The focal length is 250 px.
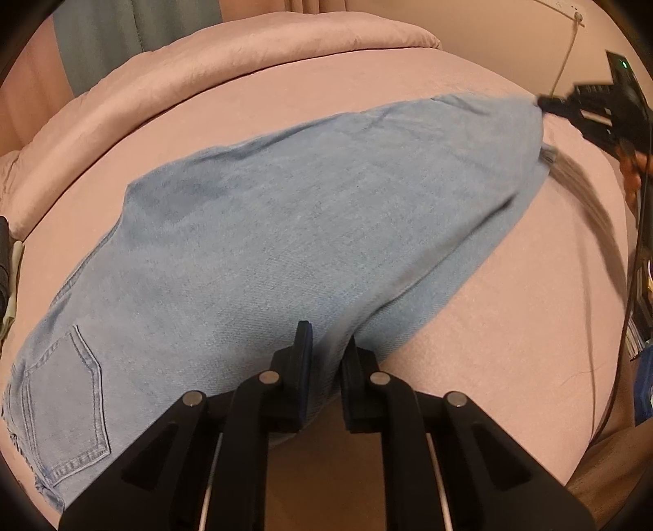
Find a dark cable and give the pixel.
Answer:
[628,326]

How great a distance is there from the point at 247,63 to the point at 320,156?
0.998 ft

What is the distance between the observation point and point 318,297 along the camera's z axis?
120mm

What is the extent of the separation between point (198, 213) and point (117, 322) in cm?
9.0

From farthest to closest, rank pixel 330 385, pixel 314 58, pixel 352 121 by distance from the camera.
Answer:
pixel 314 58, pixel 352 121, pixel 330 385

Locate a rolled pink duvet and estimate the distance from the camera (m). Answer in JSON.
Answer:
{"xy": [204, 70], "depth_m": 0.267}

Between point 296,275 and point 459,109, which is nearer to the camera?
point 296,275

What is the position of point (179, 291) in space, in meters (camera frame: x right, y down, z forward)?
(-0.083, 0.013, 0.126)

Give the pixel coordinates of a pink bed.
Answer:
[510, 327]

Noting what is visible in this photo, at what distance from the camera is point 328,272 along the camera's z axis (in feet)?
0.419

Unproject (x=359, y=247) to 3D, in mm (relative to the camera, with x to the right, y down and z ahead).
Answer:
(18, -11, 136)

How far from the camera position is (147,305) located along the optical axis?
120 mm

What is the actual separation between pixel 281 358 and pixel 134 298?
0.106 m

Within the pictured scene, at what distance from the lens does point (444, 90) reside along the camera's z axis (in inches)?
10.81

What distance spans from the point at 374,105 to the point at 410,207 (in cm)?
15.3

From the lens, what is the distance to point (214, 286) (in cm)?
12.7

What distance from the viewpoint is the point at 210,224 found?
0.150 meters

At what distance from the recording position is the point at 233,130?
211 mm

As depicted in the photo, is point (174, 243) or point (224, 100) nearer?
point (174, 243)

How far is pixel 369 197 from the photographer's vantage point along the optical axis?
15.7 centimetres
